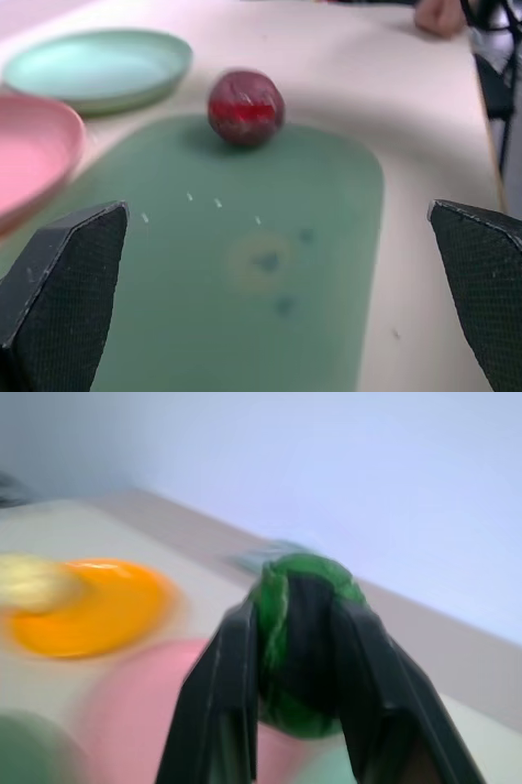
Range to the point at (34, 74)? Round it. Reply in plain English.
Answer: Estimated at 45 centimeters.
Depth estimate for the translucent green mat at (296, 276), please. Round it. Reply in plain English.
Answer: Close to 24 centimeters.
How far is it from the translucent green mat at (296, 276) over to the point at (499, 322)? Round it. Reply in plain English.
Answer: 16 centimeters or so.
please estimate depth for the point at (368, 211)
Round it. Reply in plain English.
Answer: About 28 centimeters from the camera.
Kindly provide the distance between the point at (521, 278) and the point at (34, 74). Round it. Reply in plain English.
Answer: Estimated: 50 centimeters.
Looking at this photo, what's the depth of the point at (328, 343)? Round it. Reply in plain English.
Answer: Estimated at 21 centimeters.
